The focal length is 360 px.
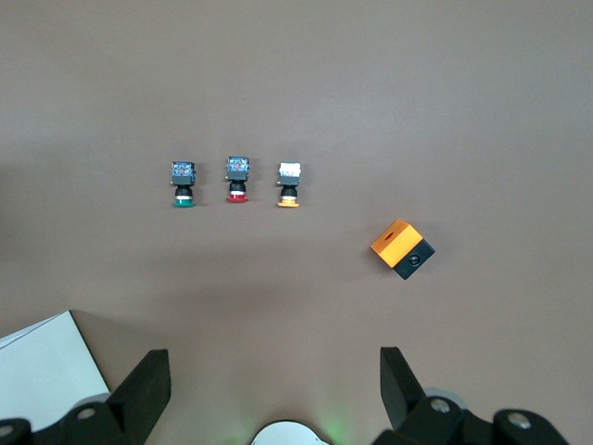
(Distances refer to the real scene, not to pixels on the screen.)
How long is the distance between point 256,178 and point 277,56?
0.706ft

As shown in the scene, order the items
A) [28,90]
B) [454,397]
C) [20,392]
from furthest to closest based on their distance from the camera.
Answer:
[454,397]
[28,90]
[20,392]

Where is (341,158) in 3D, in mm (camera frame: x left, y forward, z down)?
(-77, 646, -119)

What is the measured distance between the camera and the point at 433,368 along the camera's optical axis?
702 mm

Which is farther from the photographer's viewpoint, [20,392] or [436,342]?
[436,342]

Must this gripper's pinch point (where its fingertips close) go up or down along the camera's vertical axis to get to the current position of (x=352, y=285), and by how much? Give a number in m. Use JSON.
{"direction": "down", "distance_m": 0.056}

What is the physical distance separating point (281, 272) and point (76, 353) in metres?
0.404

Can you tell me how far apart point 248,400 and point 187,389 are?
12.4 centimetres

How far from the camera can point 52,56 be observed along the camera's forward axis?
62.2 centimetres

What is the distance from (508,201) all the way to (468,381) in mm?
361

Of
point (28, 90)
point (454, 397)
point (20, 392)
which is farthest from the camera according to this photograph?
point (454, 397)

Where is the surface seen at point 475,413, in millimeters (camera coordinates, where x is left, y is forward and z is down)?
(-357, 716, 381)

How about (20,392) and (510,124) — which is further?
(510,124)

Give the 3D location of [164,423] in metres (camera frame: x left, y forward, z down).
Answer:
(0.271, 0.719, 0.403)

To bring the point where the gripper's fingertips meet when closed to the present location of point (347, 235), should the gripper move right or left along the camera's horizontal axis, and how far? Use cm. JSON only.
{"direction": "right", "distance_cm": 10.2}

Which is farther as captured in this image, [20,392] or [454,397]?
[454,397]

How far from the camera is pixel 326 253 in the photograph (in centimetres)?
67.1

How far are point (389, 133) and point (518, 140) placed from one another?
23.3 cm

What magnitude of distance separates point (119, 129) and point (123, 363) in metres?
0.449

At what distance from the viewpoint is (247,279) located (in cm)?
67.8

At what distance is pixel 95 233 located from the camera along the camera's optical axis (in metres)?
0.665

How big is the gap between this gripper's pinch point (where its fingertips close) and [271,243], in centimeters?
50.7

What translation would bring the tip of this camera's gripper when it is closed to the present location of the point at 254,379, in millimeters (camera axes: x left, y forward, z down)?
(77, 542, 248)

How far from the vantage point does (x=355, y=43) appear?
2.022 feet

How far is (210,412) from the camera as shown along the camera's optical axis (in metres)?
0.716

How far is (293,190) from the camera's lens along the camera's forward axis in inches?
24.87

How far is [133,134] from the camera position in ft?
2.104
